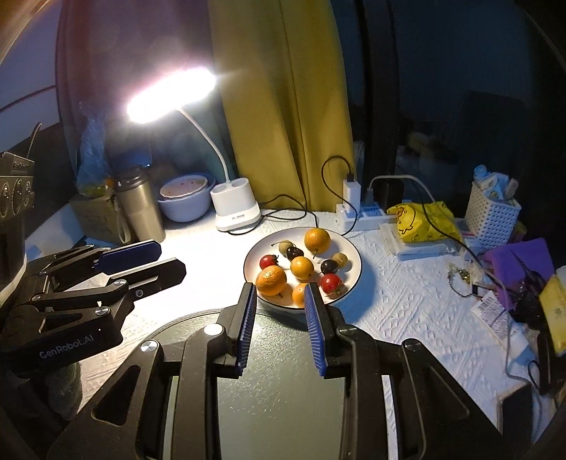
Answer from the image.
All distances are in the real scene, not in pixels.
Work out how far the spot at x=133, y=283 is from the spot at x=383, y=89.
About 50.8 centimeters.
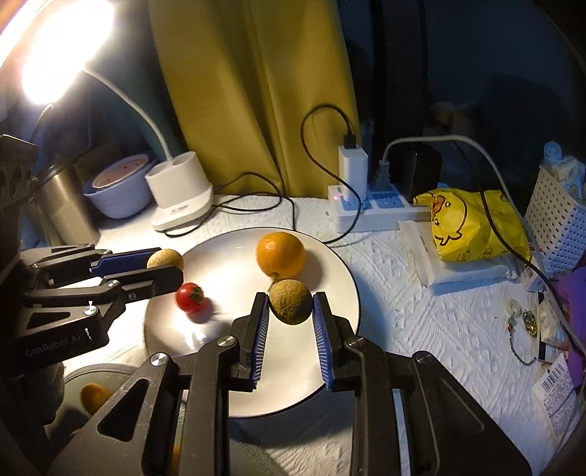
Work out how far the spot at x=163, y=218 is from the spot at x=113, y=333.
About 18.2 centimeters.
